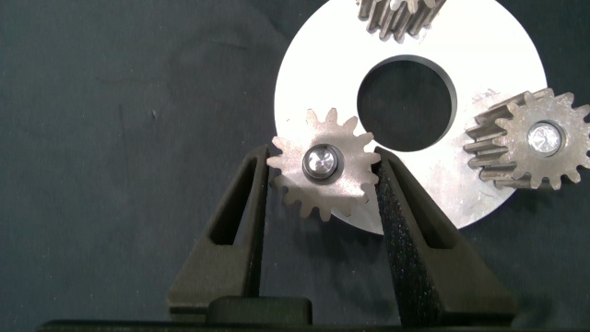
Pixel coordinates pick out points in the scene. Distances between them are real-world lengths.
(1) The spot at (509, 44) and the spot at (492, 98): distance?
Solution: 0.029 meters
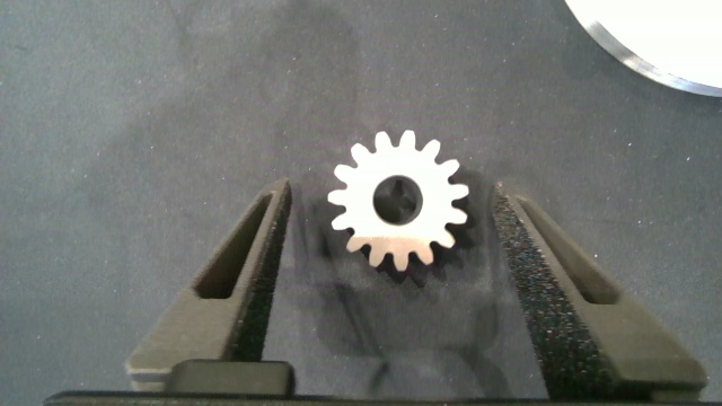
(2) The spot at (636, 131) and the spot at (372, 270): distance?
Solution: 0.110 meters
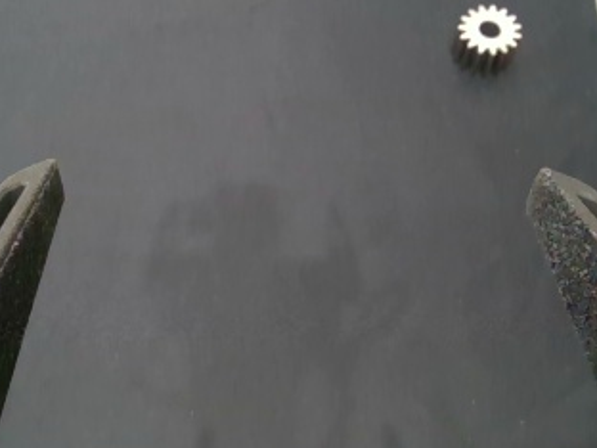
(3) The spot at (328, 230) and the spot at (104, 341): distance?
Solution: 0.158 meters
